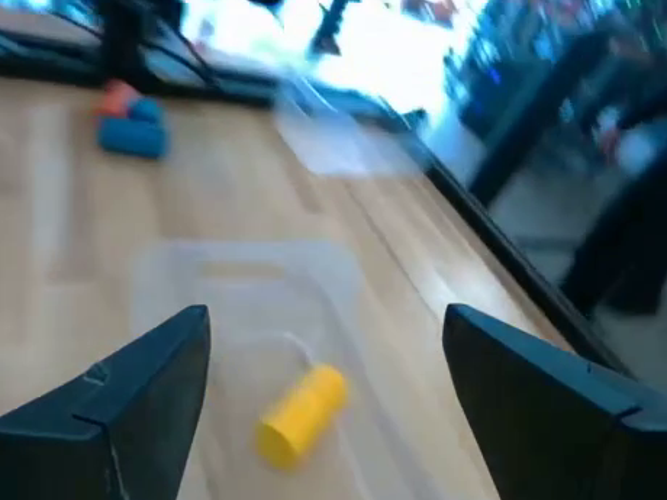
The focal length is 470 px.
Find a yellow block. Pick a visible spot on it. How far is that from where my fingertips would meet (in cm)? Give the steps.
Where the fingertips would meet: pixel (341, 331), depth: about 10.9 cm
Yellow block: pixel (303, 412), depth: about 27.0 cm
Forward = object depth - fingertip depth = 27.0 - 10.9 = 16.1 cm
Right of the fingertips: about -0.6 cm
Down from the fingertips: about 7.4 cm
Straight-line distance = sqrt(forward^2 + right^2 + down^2) = sqrt(16.1^2 + (-0.6)^2 + 7.4^2) = 17.7 cm
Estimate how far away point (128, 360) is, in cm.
7.6
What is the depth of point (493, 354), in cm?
8.7
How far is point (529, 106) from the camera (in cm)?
153.2
